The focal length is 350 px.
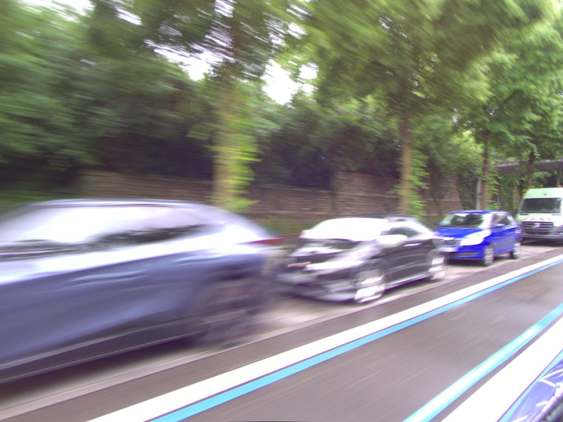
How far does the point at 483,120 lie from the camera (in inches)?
691

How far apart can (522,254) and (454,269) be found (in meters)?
4.35

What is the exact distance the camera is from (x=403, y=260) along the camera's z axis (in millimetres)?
6310

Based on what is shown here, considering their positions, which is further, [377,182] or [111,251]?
[377,182]

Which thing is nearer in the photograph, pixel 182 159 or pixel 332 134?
pixel 182 159

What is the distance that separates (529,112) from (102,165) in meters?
18.3

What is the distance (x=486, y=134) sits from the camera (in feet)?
59.4

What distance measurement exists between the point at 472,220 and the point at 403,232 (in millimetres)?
6677

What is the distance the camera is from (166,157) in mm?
14418

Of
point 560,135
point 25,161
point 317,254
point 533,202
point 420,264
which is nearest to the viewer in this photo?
point 317,254

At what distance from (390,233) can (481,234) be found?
13.1 ft

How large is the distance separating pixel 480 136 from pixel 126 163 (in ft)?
56.3

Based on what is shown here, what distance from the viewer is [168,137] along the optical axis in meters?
12.5

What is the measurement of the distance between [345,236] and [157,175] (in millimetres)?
8193

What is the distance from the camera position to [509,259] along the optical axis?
35.0 ft

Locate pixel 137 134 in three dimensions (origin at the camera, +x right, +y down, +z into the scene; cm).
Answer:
(-525, -266, 1251)

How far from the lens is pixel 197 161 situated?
1504 cm

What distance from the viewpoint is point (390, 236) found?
602 centimetres

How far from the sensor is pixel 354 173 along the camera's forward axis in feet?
65.7

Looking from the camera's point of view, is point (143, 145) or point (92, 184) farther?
point (143, 145)

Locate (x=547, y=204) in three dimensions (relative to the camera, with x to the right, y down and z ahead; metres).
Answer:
(12.80, -0.29, 17.28)

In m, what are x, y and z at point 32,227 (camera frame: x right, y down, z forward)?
(-2.01, 0.12, 2.76)

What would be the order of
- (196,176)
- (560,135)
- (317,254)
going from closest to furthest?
(317,254), (196,176), (560,135)
